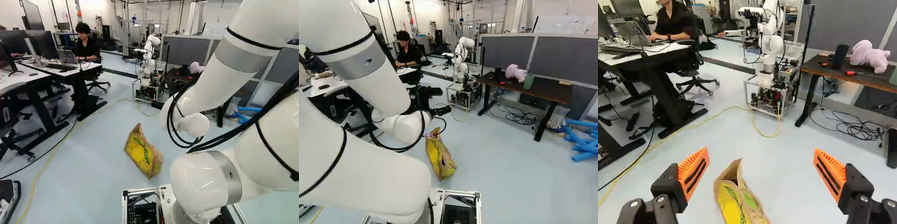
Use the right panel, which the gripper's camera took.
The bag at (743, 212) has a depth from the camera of 60 centimeters.
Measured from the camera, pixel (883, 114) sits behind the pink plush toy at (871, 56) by 34 centimeters.
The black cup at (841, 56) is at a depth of 95 centimeters.
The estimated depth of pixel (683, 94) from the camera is 208 centimeters.
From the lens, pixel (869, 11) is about 104 centimeters away.
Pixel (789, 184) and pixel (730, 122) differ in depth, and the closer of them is pixel (789, 184).
